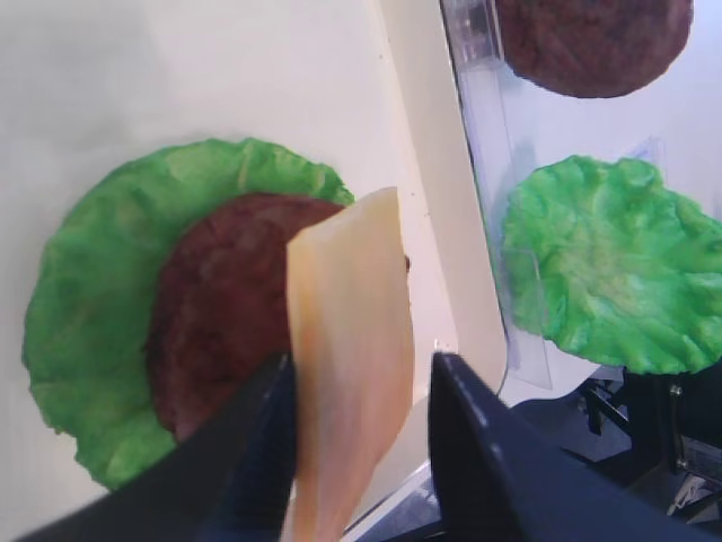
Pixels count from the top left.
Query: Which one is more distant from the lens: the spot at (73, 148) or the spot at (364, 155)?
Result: The spot at (364, 155).
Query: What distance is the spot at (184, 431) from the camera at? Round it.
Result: About 6in.
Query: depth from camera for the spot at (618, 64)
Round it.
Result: About 9in.
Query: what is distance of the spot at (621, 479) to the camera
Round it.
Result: About 18in.
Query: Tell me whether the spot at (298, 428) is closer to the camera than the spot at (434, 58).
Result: Yes.
